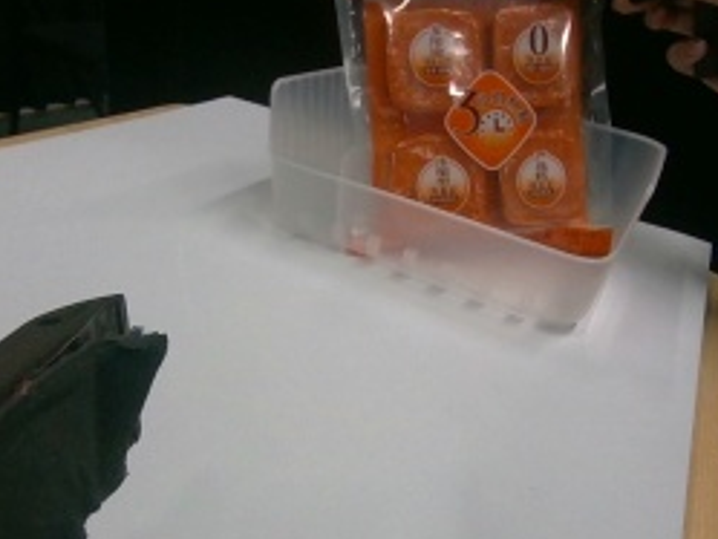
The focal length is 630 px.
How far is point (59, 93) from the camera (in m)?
2.418
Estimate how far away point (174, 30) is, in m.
1.440
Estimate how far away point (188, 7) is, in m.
1.414
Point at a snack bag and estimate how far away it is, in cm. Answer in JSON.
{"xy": [471, 30], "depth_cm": 38.1}
